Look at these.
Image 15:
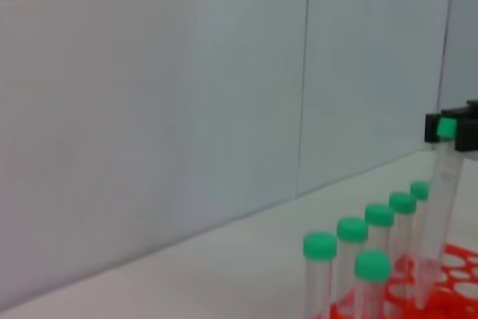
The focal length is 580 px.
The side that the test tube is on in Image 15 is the right.
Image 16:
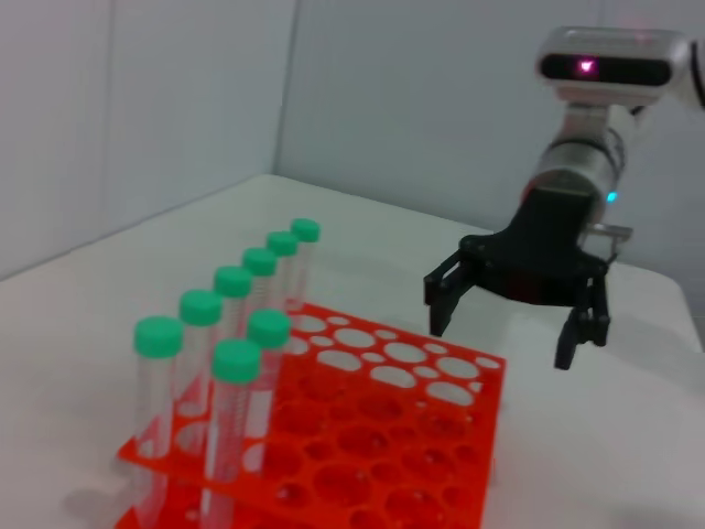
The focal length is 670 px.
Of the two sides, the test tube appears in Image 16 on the left.
